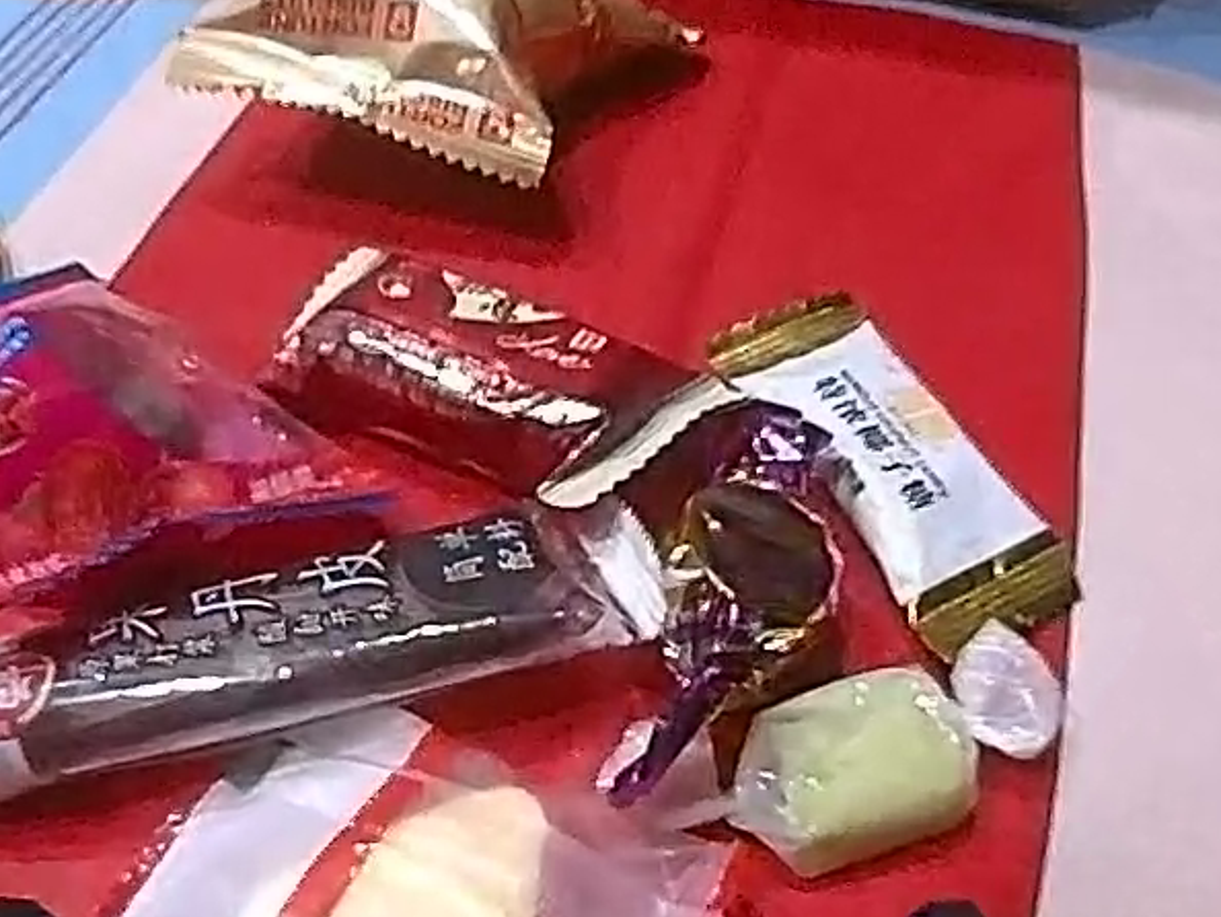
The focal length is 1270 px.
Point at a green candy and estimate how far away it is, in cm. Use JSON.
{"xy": [860, 778], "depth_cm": 13.1}
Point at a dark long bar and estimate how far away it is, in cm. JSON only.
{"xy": [237, 667], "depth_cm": 14.0}
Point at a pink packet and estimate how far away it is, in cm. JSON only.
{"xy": [70, 428], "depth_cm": 14.8}
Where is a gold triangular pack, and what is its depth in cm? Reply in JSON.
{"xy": [438, 38], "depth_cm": 18.8}
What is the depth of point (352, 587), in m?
0.14
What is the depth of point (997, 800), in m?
0.14
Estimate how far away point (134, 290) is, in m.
0.20
